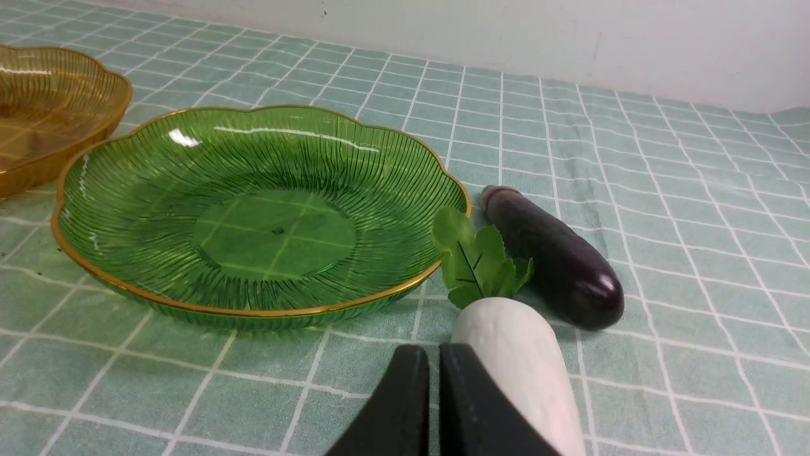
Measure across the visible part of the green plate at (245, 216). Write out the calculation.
True size ≈ 23.4 cm
Edge pixels: (52, 224), (470, 211)
Size in the image = √((470 − 52)² + (224 − 211)²) = 418 px
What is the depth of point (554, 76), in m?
0.730
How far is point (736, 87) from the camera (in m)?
0.706
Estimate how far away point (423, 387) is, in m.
0.097
